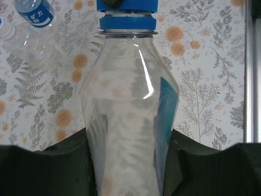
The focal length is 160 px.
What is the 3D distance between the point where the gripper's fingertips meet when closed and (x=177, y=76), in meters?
0.232

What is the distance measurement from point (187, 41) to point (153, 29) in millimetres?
322

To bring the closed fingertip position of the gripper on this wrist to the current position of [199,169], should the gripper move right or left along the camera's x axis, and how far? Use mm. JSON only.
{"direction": "right", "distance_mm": 21}

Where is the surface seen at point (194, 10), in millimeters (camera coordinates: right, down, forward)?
(154, -208, 376)

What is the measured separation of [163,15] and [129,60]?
1.224ft

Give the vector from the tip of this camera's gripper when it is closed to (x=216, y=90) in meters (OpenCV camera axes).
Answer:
(0.176, -0.034, 0.175)

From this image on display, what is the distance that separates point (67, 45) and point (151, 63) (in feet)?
1.336

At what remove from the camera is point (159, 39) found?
376 millimetres

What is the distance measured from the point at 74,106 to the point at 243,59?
383 mm

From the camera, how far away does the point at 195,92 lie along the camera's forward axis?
1.087 ft

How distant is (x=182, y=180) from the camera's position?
0.200 feet

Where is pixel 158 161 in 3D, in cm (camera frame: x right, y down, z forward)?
(1.6, 3.4, 8.5)

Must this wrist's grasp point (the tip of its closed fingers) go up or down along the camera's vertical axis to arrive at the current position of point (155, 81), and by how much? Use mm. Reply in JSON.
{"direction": "up", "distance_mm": 27}

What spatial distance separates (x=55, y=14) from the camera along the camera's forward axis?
37.1 cm

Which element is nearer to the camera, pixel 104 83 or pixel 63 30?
pixel 104 83

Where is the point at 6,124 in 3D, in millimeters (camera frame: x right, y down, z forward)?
(-314, 65, 404)

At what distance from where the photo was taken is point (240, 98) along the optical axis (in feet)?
1.023

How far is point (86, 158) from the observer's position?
0.080 meters

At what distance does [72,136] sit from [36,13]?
13.60 inches

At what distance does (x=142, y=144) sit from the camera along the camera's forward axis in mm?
80

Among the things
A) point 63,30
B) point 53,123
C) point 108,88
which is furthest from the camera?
point 63,30

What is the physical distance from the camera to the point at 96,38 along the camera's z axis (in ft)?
1.348

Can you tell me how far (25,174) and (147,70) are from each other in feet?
0.198

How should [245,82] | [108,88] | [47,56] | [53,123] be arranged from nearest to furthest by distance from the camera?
[108,88], [245,82], [47,56], [53,123]

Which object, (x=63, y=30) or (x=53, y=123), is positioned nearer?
(x=53, y=123)

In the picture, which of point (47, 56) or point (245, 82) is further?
point (47, 56)

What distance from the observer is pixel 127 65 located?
7.6 centimetres
